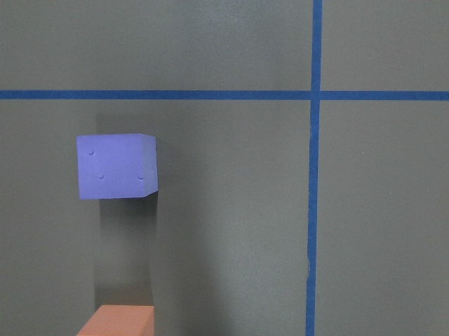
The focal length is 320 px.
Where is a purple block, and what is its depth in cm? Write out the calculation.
Position in the image: (117, 167)
Edges: (116, 134), (118, 197)
Apparent size = √((118 - 116)² + (197 - 134)²) = 63 px
True size ≈ 5.9 cm
Distance = focal length × true size / apparent size = 320 × 5.9 / 63 = 30.0 cm
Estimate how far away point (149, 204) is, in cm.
36.5
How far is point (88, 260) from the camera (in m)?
0.37
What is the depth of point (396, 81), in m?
0.35
